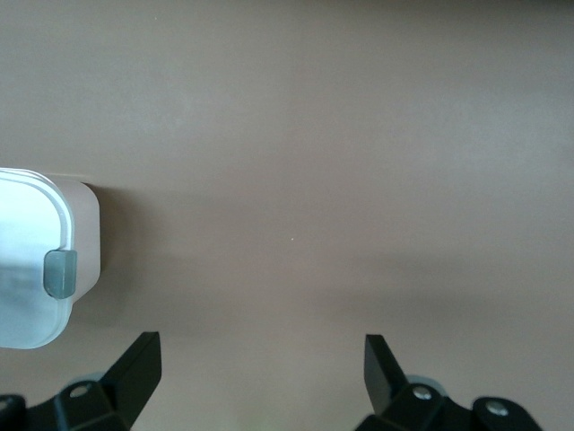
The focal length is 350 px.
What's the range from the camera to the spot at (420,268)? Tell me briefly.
About 61.5 cm.
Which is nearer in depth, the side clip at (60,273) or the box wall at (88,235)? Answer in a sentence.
The closer one is the side clip.
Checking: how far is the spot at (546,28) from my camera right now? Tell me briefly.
56.0 cm, roughly.
